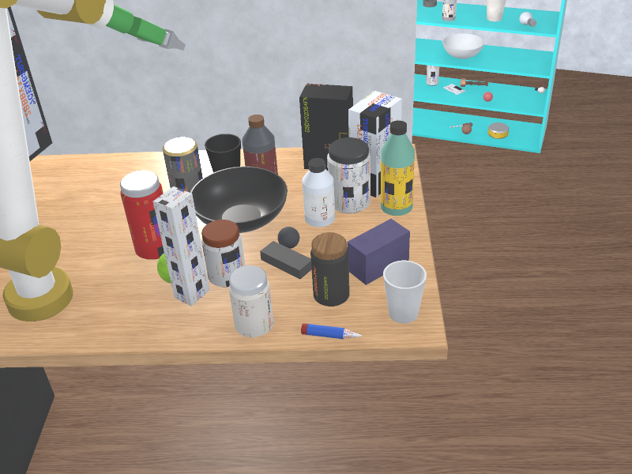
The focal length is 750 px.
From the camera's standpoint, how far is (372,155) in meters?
1.414

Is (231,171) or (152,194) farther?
(231,171)

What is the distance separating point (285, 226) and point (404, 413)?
0.887 m

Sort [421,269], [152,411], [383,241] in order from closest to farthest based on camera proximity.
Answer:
[421,269] → [383,241] → [152,411]

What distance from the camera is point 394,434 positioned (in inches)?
79.53

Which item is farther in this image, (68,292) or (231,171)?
(231,171)

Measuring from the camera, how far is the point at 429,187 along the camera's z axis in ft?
9.579

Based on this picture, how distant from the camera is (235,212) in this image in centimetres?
144.8

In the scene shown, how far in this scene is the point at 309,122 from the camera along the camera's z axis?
1490mm

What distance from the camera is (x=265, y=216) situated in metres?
1.346

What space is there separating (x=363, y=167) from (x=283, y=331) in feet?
1.170

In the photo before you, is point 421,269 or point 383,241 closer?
point 421,269

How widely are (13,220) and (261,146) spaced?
48.7cm

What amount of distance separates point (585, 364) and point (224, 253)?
1374 millimetres

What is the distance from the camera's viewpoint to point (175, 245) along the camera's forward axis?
1175 mm

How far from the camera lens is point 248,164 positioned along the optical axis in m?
1.480

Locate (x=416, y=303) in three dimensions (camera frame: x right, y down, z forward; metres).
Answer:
(0.157, 0.104, 1.171)

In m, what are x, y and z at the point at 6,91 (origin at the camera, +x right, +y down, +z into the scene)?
(-0.441, -0.208, 1.071)

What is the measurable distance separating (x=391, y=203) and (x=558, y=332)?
1.122 metres

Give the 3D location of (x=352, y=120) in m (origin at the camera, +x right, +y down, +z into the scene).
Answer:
(0.068, -0.217, 1.398)

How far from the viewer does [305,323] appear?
1.185 m

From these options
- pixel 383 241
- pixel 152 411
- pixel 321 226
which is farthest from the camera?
pixel 152 411

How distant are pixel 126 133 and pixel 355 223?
0.706 m
